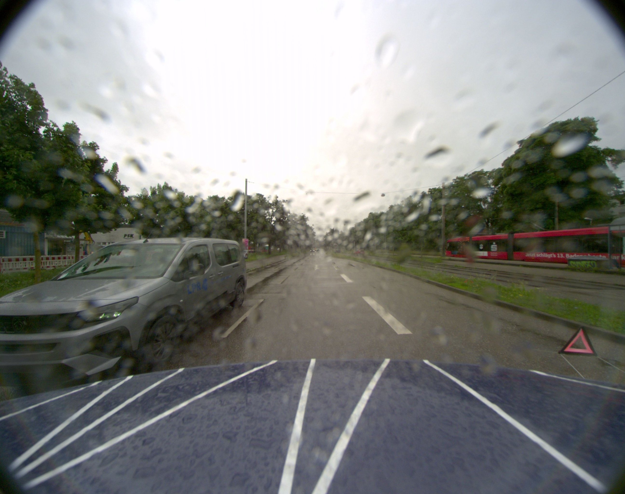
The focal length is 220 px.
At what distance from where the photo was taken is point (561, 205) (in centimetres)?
3011

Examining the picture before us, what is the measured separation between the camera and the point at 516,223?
36538 millimetres

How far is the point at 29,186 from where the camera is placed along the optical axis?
6.61 meters

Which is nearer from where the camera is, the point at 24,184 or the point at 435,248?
the point at 24,184

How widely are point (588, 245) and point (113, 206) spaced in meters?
40.0

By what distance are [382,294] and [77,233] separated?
20959mm

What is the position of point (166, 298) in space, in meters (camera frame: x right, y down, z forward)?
(-2.08, 0.70, 3.11)

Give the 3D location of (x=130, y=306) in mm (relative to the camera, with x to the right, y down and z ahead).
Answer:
(-2189, 675, 2614)

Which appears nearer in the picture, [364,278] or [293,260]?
[364,278]

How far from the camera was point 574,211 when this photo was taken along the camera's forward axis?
2964cm

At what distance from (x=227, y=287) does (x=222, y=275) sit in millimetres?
322

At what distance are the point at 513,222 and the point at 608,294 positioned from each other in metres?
37.0

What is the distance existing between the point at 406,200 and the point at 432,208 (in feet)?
43.1

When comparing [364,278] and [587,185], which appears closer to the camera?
[364,278]

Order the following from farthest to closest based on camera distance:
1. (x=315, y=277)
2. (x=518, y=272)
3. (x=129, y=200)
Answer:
1. (x=129, y=200)
2. (x=518, y=272)
3. (x=315, y=277)

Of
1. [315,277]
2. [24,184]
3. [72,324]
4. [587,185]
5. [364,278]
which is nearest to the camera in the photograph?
[72,324]

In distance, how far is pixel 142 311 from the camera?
267 centimetres

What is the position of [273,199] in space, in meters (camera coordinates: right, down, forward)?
(-8.45, -10.26, 45.55)

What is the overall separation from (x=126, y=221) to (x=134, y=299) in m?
19.5

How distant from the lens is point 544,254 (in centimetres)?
2141

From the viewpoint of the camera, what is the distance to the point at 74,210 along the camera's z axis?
24.7 feet

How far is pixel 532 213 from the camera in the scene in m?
30.8

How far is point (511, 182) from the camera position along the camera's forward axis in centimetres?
3230
